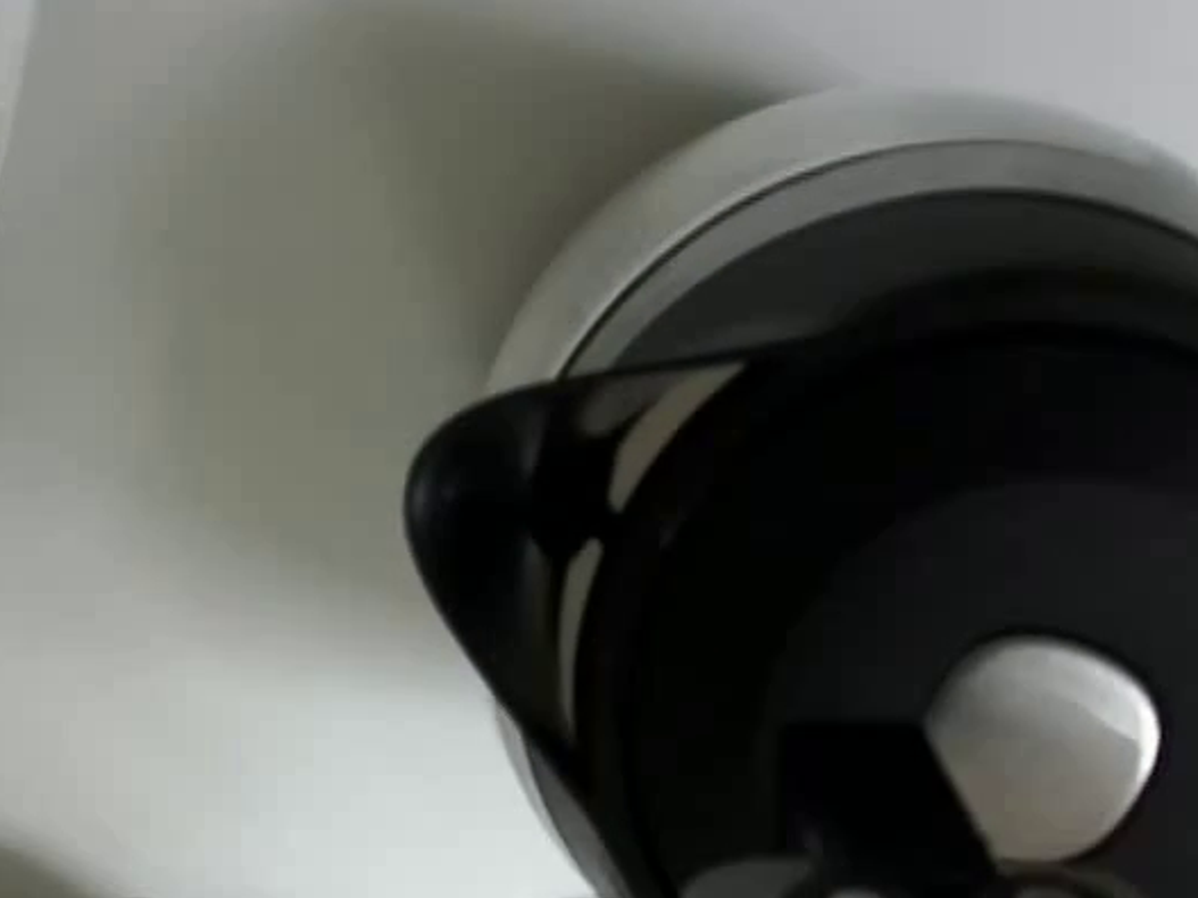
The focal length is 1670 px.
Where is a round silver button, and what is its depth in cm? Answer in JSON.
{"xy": [1049, 739], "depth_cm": 18.7}
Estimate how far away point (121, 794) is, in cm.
44.5
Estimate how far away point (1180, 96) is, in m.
0.378
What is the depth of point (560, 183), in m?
0.395
